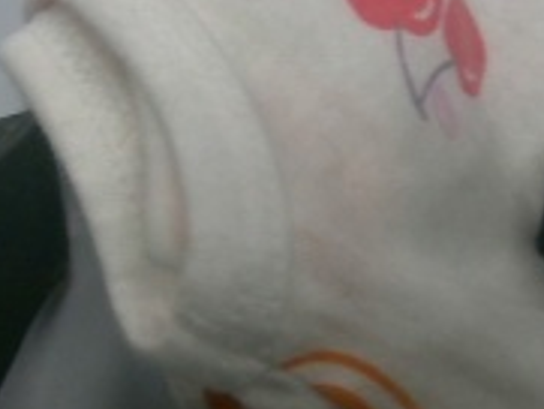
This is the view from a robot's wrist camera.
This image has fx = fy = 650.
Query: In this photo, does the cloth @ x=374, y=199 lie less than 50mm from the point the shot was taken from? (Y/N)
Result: N.
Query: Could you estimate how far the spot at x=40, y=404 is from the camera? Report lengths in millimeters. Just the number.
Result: 94
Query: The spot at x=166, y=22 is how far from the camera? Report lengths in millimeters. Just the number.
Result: 75
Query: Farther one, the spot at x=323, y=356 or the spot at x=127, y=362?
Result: spot at x=127, y=362
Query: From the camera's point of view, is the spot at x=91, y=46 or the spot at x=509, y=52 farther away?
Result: spot at x=509, y=52
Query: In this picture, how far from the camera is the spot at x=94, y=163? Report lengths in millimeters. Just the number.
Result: 77
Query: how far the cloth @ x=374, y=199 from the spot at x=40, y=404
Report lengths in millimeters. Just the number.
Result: 57
